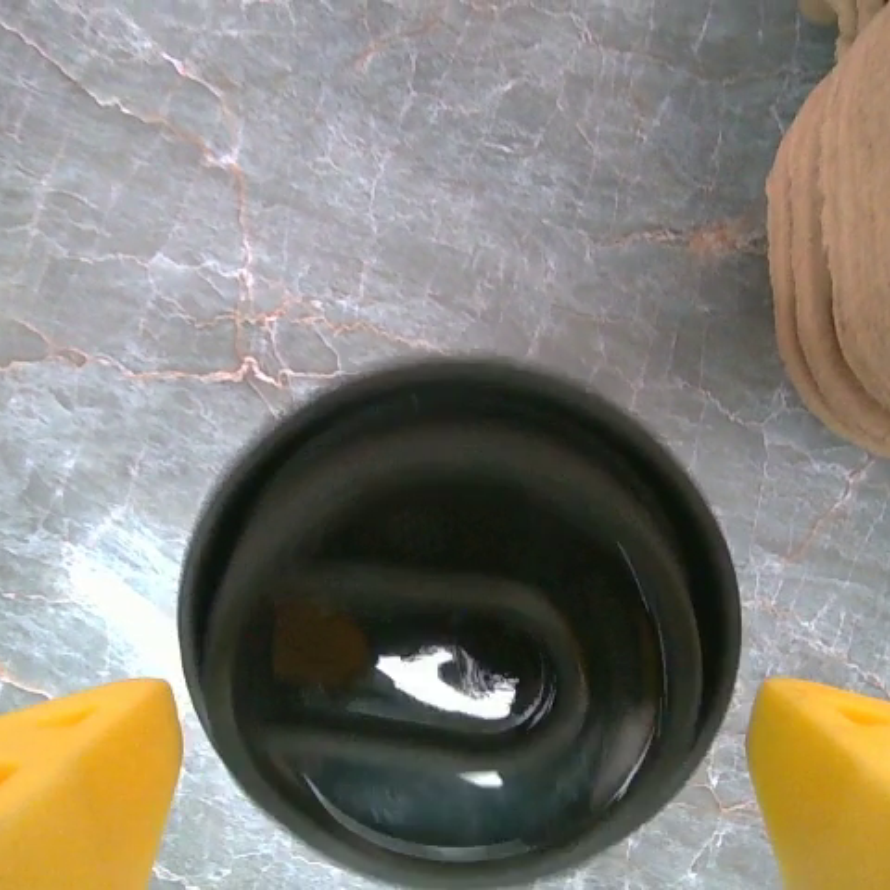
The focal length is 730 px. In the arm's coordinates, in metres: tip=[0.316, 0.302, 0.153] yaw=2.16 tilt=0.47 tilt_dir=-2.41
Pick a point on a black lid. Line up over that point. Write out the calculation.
Black lid: at (462, 620)
Spot straight below the gripper: (468, 680)
Error right in the image ≈ -0.001 m
Error up in the image ≈ 0.010 m
Image right, in the arm's axes = (cos(yaw), sin(yaw)) = (cos(2.16), sin(2.16)) = (-0.556, 0.831)
Image up, in the arm's axes = (-sin(yaw), cos(yaw)) = (-0.831, -0.556)
Move = error right * image right + error up * image up = -0.001 * (-0.556, 0.831) + 0.010 * (-0.831, -0.556) = (-0.008, -0.006) m
New position = tip + move = (0.316, 0.302) + (-0.008, -0.006) = (0.308, 0.296) m
Distance to move = sqrt((-0.008)^2 + (-0.006)^2) = 0.010 m
Lined up already (within 0.02 m)? 0.010 < 0.02, so yes
